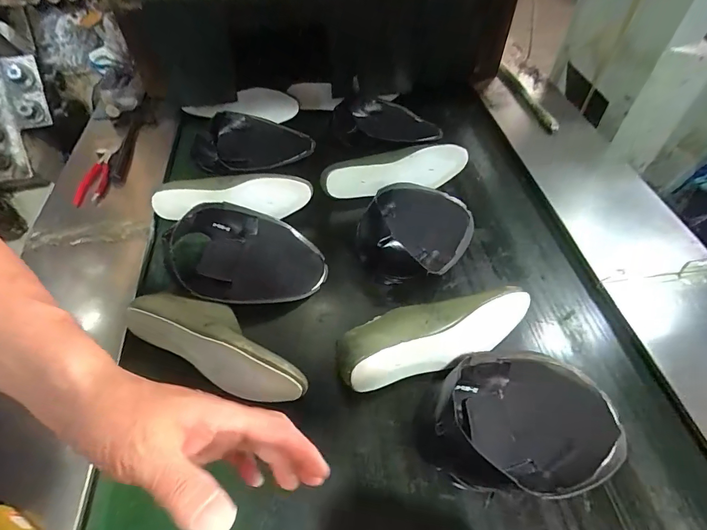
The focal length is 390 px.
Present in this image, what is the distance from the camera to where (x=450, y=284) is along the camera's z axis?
707 mm

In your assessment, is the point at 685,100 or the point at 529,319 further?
the point at 685,100

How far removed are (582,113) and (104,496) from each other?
1.302 m

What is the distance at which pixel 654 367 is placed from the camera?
1.996 feet

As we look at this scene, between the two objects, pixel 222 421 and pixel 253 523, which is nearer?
pixel 222 421

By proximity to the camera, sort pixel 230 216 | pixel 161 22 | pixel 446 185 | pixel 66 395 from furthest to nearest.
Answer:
pixel 161 22, pixel 446 185, pixel 230 216, pixel 66 395

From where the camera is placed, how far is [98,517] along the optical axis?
47.3 centimetres

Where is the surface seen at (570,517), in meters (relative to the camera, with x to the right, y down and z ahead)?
(0.262, 0.306, 0.476)

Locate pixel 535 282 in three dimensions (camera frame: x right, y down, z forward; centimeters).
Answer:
(32.0, 3.1, 69.2)

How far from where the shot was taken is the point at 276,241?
0.737 metres

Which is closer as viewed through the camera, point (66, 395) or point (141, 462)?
point (141, 462)

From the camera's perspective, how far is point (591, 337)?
635 millimetres

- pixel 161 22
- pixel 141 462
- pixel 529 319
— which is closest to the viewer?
pixel 141 462

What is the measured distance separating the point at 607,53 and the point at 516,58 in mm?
258

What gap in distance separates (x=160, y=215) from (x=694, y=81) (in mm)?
1157

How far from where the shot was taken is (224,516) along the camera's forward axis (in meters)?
0.198

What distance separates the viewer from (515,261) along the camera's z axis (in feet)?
2.395

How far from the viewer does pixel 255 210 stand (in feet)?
2.404

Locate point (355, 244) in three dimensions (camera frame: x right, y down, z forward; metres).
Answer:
(0.004, -0.036, 0.692)

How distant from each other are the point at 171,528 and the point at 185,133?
891mm

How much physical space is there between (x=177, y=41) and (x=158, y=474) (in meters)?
1.136

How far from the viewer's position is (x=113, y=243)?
738 millimetres

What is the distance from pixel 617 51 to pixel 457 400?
44.98 inches
